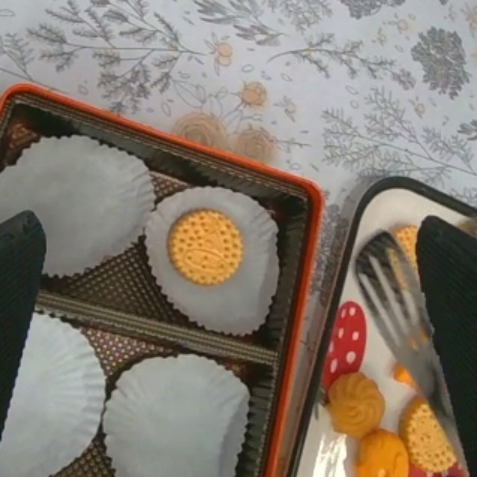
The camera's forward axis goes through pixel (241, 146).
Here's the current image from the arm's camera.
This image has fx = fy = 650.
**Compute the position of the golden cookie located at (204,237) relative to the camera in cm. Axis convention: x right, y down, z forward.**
-2.3, 5.7, 40.7

